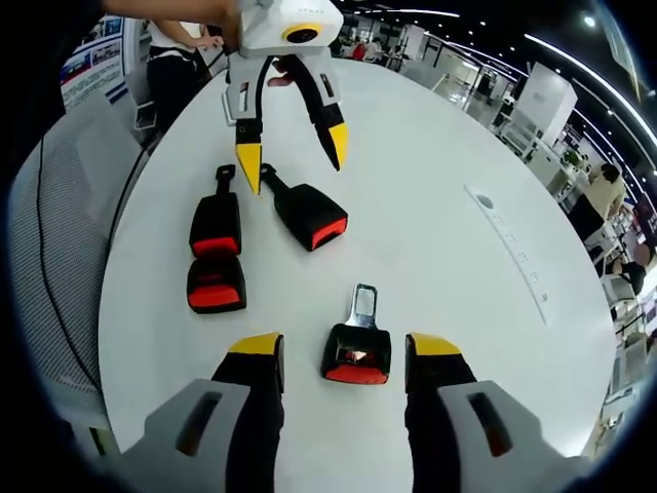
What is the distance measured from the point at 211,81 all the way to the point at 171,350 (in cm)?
92.5

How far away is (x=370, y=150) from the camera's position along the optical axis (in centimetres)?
36.5

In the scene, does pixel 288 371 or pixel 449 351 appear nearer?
pixel 449 351

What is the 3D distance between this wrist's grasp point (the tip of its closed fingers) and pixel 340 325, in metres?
0.037

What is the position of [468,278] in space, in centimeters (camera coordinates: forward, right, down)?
(23.7, 16.7, 4.3)

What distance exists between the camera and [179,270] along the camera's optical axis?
7.07 inches

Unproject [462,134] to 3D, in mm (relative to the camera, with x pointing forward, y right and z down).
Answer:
(580, 427, -375)

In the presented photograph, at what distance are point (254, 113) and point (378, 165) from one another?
234 mm

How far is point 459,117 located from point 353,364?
1.011 m

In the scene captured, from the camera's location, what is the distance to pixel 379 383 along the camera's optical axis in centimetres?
14.7

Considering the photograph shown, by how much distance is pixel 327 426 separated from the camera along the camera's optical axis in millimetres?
128

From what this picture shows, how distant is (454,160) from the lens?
1.412 feet

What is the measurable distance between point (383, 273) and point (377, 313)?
4.5 centimetres

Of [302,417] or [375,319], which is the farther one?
[375,319]

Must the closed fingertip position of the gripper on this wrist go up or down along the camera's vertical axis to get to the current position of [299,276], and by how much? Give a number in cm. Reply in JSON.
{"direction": "up", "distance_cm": 3.1}

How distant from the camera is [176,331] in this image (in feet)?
0.479

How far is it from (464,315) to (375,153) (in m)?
0.297

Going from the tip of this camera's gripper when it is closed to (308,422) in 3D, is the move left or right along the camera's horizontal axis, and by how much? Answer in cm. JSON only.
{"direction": "left", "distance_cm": 2.6}

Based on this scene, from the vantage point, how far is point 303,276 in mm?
204

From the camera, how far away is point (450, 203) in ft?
1.054

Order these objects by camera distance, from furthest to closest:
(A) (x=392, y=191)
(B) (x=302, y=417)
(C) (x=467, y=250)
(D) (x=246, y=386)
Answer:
(A) (x=392, y=191)
(C) (x=467, y=250)
(B) (x=302, y=417)
(D) (x=246, y=386)

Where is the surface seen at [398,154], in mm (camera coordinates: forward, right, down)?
(378, 118, -171)

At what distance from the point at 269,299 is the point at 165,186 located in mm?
240

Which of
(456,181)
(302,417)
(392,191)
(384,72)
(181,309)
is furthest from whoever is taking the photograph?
(384,72)

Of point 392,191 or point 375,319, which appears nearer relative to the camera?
point 375,319

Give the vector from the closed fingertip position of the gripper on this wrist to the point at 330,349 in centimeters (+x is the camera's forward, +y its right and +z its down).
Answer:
(2.3, -0.9, 1.6)

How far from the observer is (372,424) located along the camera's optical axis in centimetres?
13.2
